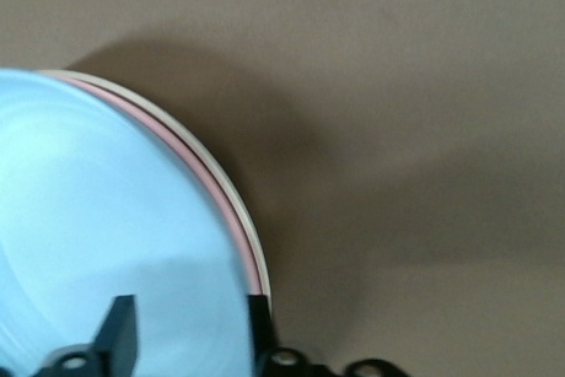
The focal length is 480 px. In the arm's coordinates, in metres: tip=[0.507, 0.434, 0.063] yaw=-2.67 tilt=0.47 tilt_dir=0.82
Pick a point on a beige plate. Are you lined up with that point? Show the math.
Beige plate: pixel (221, 177)
Going straight down, the gripper lands at: (252, 247)
Offset right in the image ≈ -0.005 m
Offset up in the image ≈ 0.039 m
Image right, in the arm's axes = (cos(yaw), sin(yaw)) = (cos(-2.67), sin(-2.67)) = (-0.891, -0.454)
Image up, in the arm's axes = (-sin(yaw), cos(yaw)) = (0.454, -0.891)
Move = offset right * image right + offset up * image up = -0.005 * (-0.891, -0.454) + 0.039 * (0.454, -0.891) = (0.022, -0.032) m
New position = tip + move = (0.507, 0.434) + (0.022, -0.032) = (0.529, 0.402) m
Distance to move = sqrt(0.022^2 + (-0.032)^2) = 0.039 m
Lined up (within 0.02 m)? 0.039 >= 0.02, so no
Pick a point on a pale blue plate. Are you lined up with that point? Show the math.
Pale blue plate: pixel (59, 232)
Going straight down, the gripper lands at: (252, 247)
Offset right in the image ≈ -0.096 m
Offset up in the image ≈ -0.003 m
Image right, in the arm's axes = (cos(yaw), sin(yaw)) = (cos(-2.67), sin(-2.67)) = (-0.891, -0.454)
Image up, in the arm's axes = (-sin(yaw), cos(yaw)) = (0.454, -0.891)
Move = offset right * image right + offset up * image up = -0.096 * (-0.891, -0.454) + (-0.003) * (0.454, -0.891) = (0.084, 0.046) m
New position = tip + move = (0.507, 0.434) + (0.084, 0.046) = (0.591, 0.480) m
Distance to move = sqrt(0.084^2 + 0.046^2) = 0.096 m
Lined up (within 0.02 m)? 0.096 >= 0.02, so no
